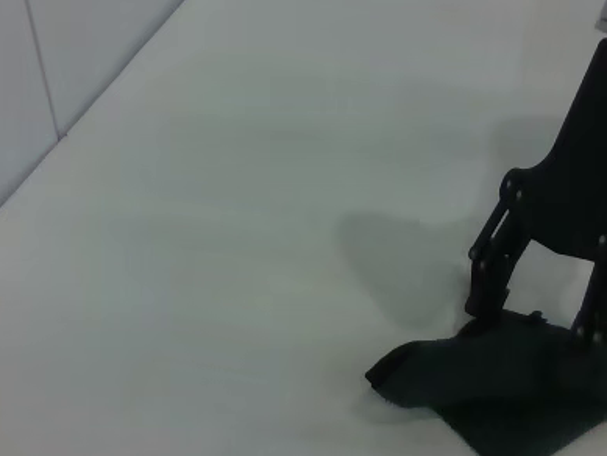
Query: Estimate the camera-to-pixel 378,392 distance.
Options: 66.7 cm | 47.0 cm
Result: 47.0 cm
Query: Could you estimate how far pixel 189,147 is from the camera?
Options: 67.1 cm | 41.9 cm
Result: 67.1 cm
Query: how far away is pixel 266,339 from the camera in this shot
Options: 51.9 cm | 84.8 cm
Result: 51.9 cm
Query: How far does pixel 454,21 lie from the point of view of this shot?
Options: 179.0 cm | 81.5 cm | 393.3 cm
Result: 81.5 cm
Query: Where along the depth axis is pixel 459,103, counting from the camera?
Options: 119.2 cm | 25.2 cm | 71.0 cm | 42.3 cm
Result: 71.0 cm
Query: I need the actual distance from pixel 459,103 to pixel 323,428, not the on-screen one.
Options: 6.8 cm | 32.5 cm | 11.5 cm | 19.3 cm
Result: 32.5 cm
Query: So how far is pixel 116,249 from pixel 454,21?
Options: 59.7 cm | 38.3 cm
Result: 38.3 cm
